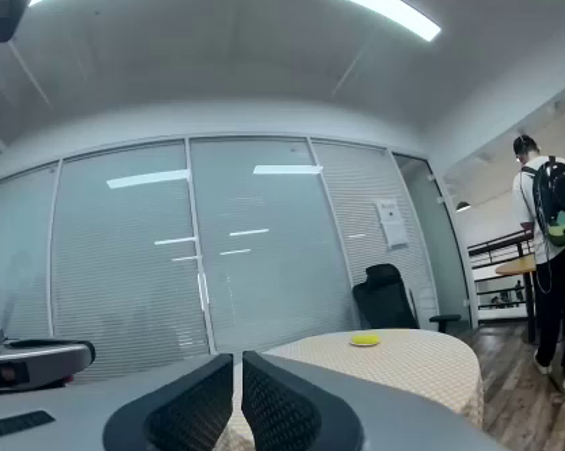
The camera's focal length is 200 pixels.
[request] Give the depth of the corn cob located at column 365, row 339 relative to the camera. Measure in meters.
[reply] 0.901 m.
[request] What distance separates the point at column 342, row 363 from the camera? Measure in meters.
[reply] 0.733 m.
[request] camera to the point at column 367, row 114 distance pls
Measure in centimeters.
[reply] 253.2 cm.
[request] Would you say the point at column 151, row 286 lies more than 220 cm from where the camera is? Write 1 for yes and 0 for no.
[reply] 0
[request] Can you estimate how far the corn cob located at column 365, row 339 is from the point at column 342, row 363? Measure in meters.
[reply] 0.229 m.
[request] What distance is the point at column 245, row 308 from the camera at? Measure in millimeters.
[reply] 1231 mm.
